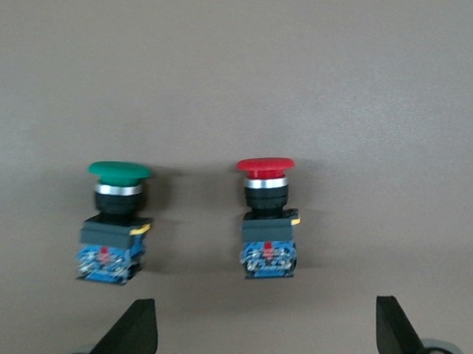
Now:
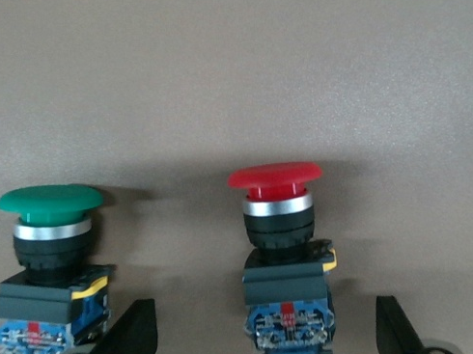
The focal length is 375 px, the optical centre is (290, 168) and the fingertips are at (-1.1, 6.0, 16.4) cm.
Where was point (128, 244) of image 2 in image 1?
[162, 205]
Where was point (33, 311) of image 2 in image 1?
[105, 239]
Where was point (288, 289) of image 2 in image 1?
[269, 234]
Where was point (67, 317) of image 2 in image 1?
[127, 245]
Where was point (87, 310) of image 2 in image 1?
[136, 244]
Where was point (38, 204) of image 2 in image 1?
[112, 171]
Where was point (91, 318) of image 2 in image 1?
[137, 250]
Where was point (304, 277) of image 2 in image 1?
[279, 227]
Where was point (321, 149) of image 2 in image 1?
[295, 151]
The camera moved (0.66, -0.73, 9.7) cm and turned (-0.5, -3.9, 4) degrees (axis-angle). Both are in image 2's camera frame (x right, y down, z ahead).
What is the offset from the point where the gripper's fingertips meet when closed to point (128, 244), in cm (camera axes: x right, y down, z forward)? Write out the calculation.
Same point in image 1: (162, 205)
Lens distortion: small
Corrected for the turn = (162, 205) rotated by (0.5, 3.9, -4) degrees = (193, 209)
Disparity in x = 193 − 128 = 65 px
Pixels from centre = 193 − 290 = -97 px
Depth = (focal length × move right − pixels from centre × move ahead) / disparity = (375 × 0.66 − (-97) × 9.7) / 65 = (247.5 − (-940.9)) / 65 = 1188.4 / 65 = 18.3 cm
Right of the camera = (x − centre x) × depth / focal length = (128 − 290) × 18.3 / 375 = -7.9 cm
Down from the camera = (y − centre y) × depth / focal length = (244 − 168) × 18.3 / 375 = 3.7 cm
From the fingertips = (right, down, depth) − fingertips = (-7.9, 3.7, 18.3) − (-1.1, 6.0, 16.4) = (-6.8, -2.3, 1.9) cm
If I closed now, would that point be between the fingertips? no
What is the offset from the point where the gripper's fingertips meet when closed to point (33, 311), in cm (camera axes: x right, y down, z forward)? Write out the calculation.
Same point in image 1: (105, 239)
Lens distortion: small
Corrected for the turn = (105, 239) rotated by (0.5, 3.9, -4) degrees = (141, 245)
Disparity in x = 141 − 33 = 108 px
Pixels from centre = 141 − 290 = -149 px
Depth = (focal length × move right − pixels from centre × move ahead) / disparity = (375 × 0.66 − (-149) × 9.7) / 108 = (247.5 − (-1445.3)) / 108 = 1692.8 / 108 = 15.7 cm
Right of the camera ≈ -10.9 cm
Down from the camera ≈ 6.1 cm
From the fingertips = (right, down, depth) − fingertips = (-10.9, 6.1, 15.7) − (-1.1, 6.0, 16.4) = (-9.8, 0.1, -0.7) cm
If I closed now, would that point be between the fingertips? no
